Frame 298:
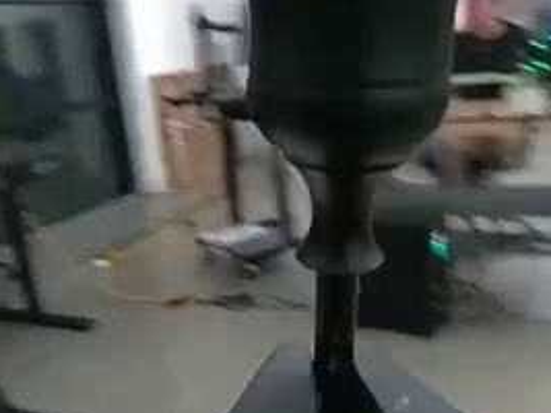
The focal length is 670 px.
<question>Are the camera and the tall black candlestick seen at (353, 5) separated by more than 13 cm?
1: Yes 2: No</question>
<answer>2</answer>
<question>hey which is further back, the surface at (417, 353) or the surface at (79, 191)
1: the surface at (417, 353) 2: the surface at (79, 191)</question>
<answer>2</answer>
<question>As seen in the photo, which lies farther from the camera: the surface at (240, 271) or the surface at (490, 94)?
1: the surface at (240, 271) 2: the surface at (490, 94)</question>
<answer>1</answer>
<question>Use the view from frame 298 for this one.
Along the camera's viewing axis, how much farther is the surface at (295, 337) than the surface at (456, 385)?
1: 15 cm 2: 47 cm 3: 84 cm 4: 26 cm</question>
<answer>2</answer>
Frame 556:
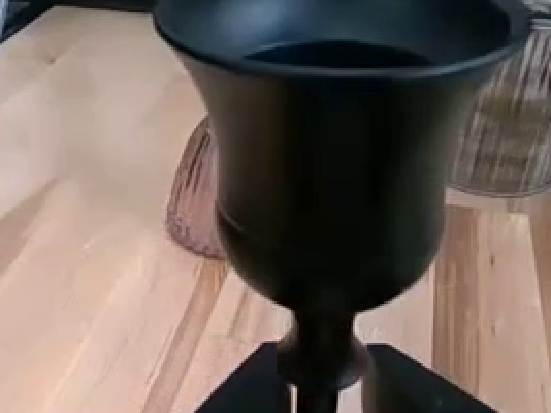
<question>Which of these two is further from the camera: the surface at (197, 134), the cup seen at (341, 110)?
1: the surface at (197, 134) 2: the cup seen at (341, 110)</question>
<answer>1</answer>
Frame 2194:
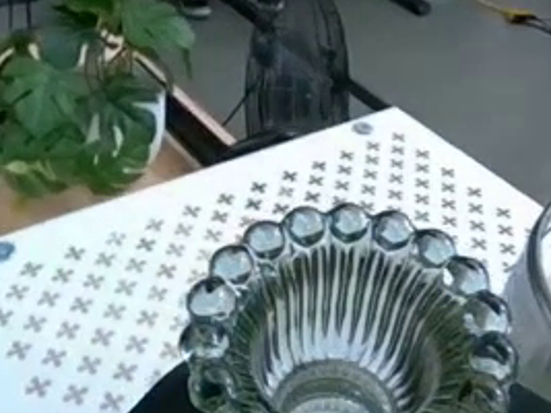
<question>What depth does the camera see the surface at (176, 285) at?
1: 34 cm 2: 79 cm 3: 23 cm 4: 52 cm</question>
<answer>3</answer>
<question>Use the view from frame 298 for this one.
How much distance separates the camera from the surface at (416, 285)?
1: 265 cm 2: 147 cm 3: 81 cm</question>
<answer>1</answer>
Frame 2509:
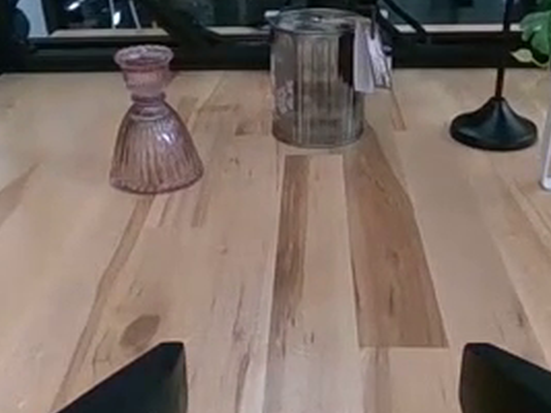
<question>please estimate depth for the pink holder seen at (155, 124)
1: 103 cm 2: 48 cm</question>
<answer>2</answer>
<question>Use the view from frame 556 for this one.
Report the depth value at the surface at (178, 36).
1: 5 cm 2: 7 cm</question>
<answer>2</answer>
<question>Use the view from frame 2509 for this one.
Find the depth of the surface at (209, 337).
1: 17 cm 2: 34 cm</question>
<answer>2</answer>
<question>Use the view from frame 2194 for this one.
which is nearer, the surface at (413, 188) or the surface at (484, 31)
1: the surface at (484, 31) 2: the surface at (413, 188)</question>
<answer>2</answer>
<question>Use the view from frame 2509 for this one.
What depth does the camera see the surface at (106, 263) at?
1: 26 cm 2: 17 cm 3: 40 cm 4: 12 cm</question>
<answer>3</answer>
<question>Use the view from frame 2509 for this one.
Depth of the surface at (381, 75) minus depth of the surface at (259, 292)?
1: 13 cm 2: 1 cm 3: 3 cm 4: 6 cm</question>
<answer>1</answer>
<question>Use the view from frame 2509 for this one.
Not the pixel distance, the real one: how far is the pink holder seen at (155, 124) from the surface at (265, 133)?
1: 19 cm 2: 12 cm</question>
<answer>2</answer>
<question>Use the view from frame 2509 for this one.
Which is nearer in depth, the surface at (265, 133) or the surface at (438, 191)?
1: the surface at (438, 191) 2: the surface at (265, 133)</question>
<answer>1</answer>
